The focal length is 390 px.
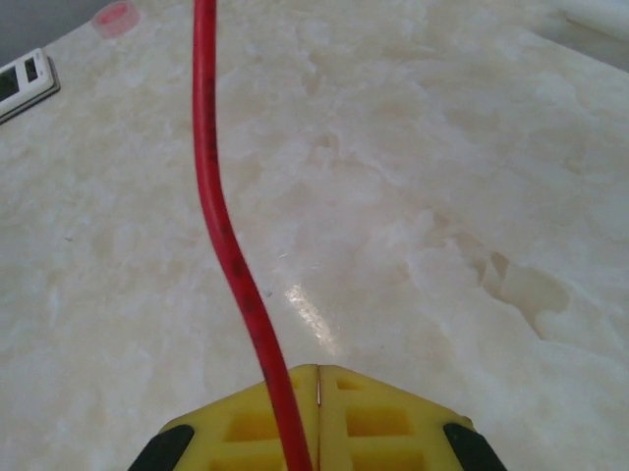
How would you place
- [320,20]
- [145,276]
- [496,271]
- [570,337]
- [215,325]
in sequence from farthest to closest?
[320,20] → [145,276] → [215,325] → [496,271] → [570,337]

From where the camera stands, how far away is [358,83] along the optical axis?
0.280m

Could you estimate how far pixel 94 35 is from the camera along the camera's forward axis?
0.422 m

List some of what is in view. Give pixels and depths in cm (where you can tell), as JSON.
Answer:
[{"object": "red cable", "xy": [225, 232]}, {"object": "bench", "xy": [451, 196], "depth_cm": 21.6}, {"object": "calculator", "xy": [20, 84], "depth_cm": 37.7}, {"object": "pink roll", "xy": [116, 17], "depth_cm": 42.0}]

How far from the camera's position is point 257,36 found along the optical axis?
34.3cm

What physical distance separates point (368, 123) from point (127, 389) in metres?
0.215

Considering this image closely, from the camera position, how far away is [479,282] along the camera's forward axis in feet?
0.618

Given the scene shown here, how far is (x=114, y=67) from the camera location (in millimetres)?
377

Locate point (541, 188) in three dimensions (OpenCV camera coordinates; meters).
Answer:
(0.121, -0.027, 0.205)

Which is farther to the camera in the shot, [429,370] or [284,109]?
[284,109]

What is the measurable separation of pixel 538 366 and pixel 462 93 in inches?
6.84

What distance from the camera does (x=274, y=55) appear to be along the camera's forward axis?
32.2cm

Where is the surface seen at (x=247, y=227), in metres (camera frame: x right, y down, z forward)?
(-0.042, -0.008, 0.239)

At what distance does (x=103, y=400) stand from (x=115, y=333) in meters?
0.037

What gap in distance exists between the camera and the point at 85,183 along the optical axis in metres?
0.298

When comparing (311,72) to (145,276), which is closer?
(145,276)

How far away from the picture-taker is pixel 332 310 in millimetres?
199

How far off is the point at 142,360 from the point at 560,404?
20.2cm
